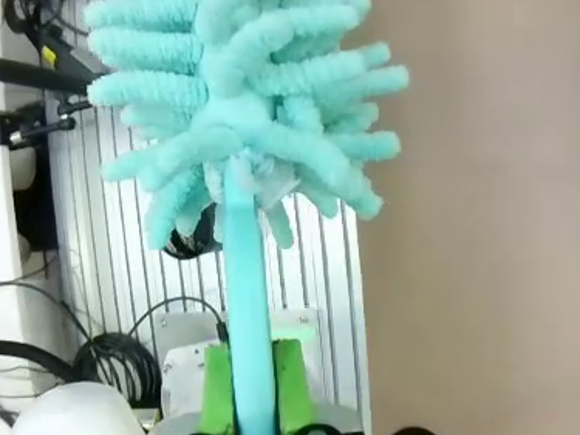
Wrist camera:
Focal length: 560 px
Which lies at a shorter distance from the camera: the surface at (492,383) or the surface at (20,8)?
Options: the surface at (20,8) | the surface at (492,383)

the surface at (492,383)

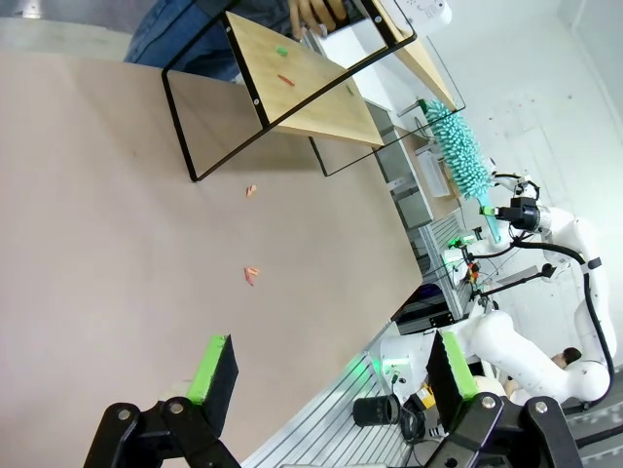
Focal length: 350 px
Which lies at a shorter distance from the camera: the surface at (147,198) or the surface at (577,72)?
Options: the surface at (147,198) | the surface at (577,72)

the surface at (147,198)

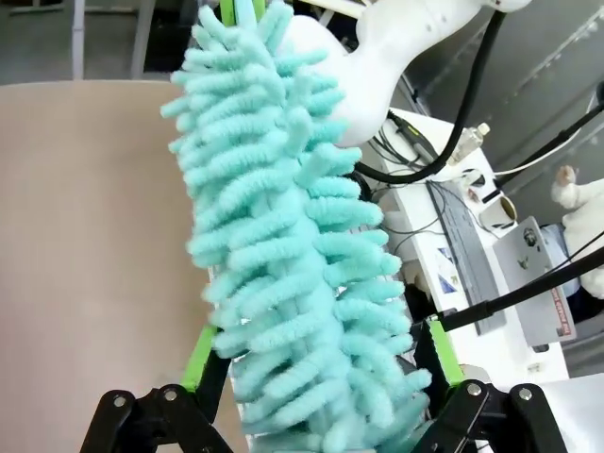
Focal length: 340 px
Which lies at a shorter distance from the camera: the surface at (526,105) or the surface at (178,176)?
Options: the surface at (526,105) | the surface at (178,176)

the surface at (178,176)

